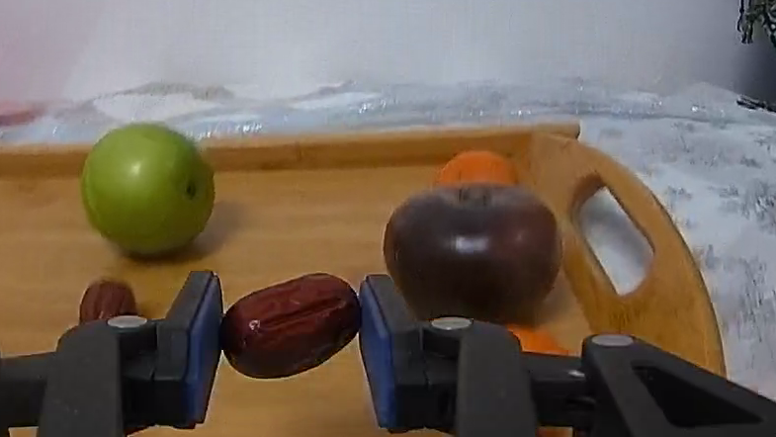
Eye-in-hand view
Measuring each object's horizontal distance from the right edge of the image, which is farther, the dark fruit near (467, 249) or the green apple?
The green apple
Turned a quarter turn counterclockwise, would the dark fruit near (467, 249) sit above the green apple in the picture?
Yes
